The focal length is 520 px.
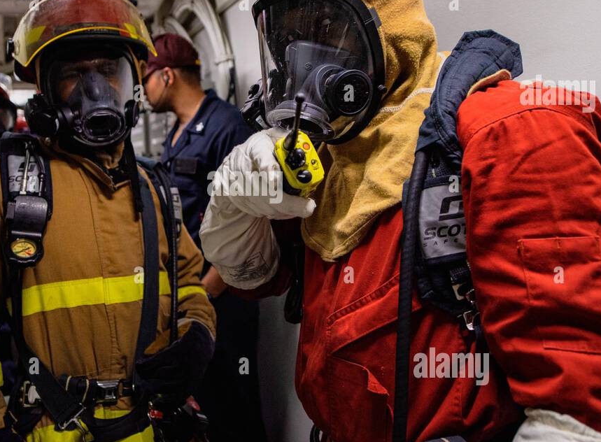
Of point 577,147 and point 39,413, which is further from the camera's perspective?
point 39,413

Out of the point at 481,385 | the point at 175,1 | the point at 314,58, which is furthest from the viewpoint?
the point at 175,1

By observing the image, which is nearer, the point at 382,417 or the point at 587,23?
the point at 382,417

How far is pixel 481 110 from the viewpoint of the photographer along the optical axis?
1053 millimetres

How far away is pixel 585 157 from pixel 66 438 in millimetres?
1558

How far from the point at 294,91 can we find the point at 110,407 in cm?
115

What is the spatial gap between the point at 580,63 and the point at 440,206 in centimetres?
68

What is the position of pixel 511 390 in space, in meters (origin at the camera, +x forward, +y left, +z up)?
(0.99, -0.38, -0.31)

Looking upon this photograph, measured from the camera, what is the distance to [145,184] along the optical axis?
1896 mm

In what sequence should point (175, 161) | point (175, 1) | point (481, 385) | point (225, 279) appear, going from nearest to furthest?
point (481, 385) → point (225, 279) → point (175, 161) → point (175, 1)

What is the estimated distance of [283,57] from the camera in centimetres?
134

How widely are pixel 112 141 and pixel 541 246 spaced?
1.35 metres

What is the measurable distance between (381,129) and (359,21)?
267mm

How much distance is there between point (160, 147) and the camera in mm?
5217

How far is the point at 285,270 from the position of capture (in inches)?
63.0

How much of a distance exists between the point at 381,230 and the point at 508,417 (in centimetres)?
45

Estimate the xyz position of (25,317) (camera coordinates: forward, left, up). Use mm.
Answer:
(1557, 865, -306)

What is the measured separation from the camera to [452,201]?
3.60 feet

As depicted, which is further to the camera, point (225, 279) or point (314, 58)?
point (225, 279)

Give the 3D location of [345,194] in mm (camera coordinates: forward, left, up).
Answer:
(1328, -111, 68)

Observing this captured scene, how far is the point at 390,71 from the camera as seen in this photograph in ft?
4.32

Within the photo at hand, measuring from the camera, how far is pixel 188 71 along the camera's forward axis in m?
3.55

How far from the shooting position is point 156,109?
365 cm
